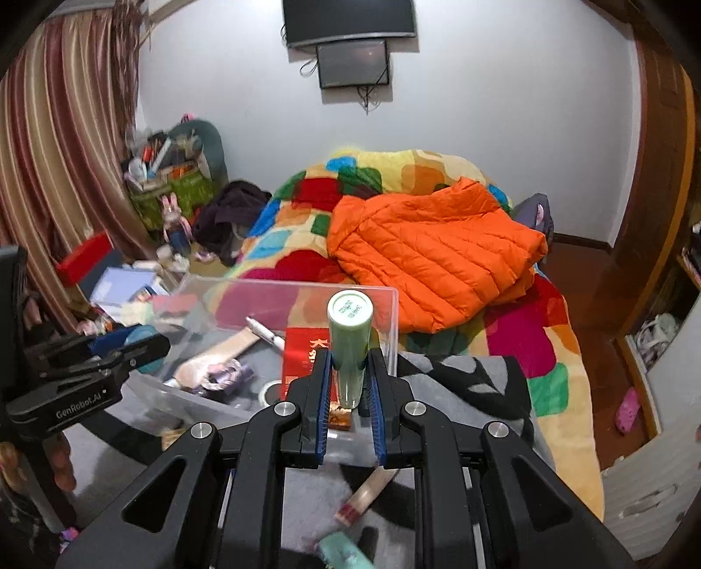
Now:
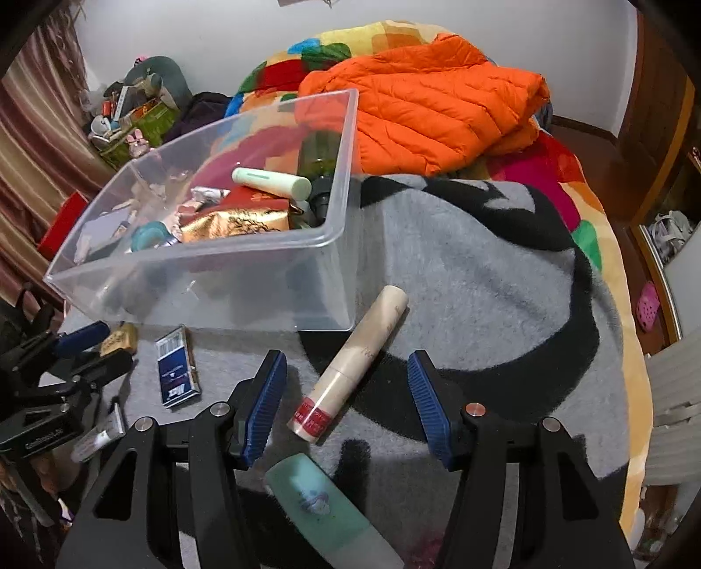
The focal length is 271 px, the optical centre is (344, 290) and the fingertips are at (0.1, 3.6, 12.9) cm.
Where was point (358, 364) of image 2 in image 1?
[378, 487]
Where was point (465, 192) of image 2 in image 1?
[457, 377]
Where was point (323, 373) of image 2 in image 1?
[357, 490]
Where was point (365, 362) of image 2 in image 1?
[382, 486]
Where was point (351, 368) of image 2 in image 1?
[374, 488]
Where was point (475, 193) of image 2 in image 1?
[464, 377]
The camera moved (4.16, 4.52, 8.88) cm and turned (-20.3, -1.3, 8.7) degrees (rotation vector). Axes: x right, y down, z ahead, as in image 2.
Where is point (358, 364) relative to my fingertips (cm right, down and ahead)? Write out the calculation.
In image 1: (378, 487)
Lens distortion: too large to triangulate
Depth ~ 11.3 cm
Right of the camera = (x - centre x) * depth / focal length = (358 - 344) * 11.3 / 271 = 0.6 cm
Down from the camera = (y - centre y) * depth / focal length = (364 - 290) * 11.3 / 271 = 3.1 cm
From the fingertips = (right, down, depth) - fingertips = (0.6, 3.1, 11.3) - (0.1, 3.6, 12.9) = (0.5, -0.5, -1.6) cm
If I closed now, would that point be between the fingertips? yes
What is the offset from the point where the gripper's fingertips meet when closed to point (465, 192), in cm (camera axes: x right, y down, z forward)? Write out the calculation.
In image 1: (457, 377)
Lens distortion: too large to triangulate
Depth ~ 15.7 cm
Right of the camera ~ 8.0 cm
Down from the camera ~ -6.4 cm
From the fingertips = (right, down, depth) - fingertips = (8.0, -6.4, 15.7) - (0.1, 3.6, 12.9) = (7.9, -10.0, 2.8) cm
If I closed now, would that point be between the fingertips? no
